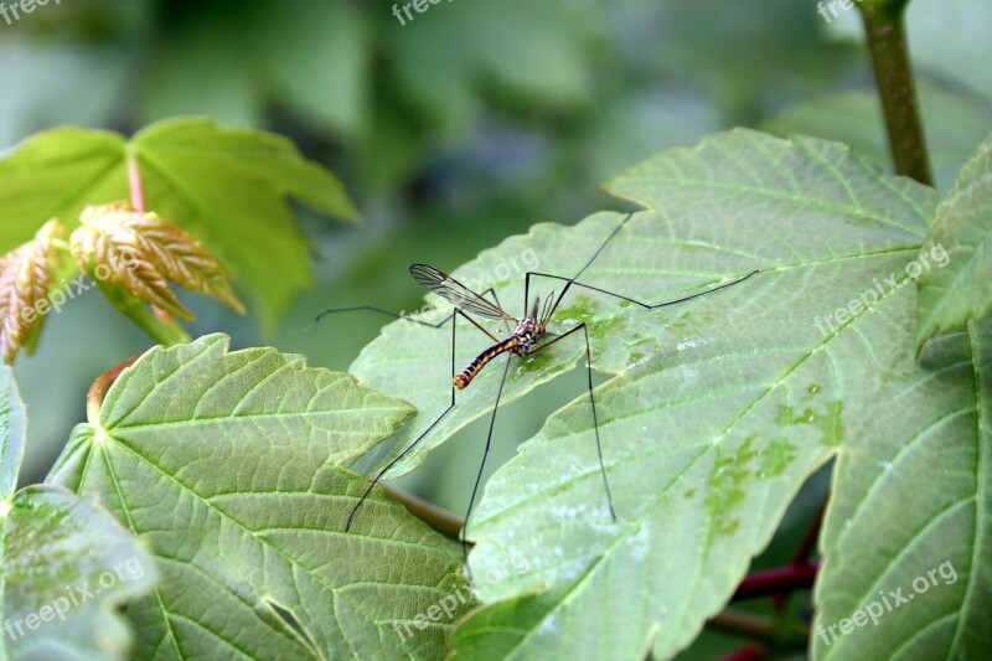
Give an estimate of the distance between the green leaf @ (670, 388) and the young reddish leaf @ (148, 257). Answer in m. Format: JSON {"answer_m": 0.061}
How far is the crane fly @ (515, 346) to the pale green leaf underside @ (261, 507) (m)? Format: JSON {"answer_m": 0.038}
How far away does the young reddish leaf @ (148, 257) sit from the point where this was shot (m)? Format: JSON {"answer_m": 0.143}
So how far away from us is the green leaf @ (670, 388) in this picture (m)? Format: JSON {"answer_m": 0.127}
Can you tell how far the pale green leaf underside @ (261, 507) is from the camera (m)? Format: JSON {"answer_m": 0.127}
